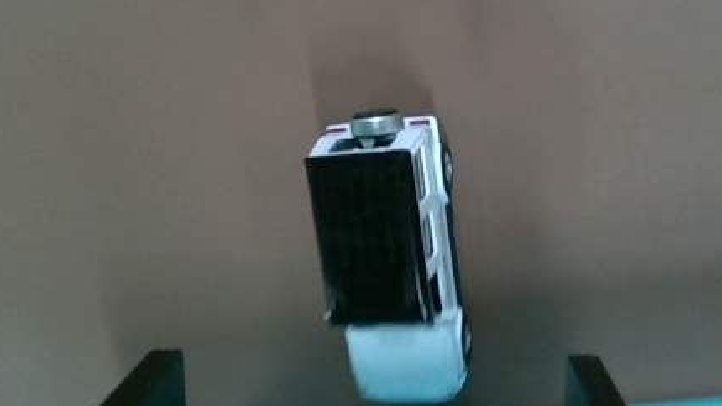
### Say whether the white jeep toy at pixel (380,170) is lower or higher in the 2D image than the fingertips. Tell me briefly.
The white jeep toy at pixel (380,170) is higher in the 2D image.

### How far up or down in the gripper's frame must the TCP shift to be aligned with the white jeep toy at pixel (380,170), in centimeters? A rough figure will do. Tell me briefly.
Move the gripper 4cm up.

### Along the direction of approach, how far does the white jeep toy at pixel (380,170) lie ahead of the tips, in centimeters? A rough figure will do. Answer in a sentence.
Along the gripper's pointing direction, the white jeep toy at pixel (380,170) lies ahead of the fingertips by 4cm.

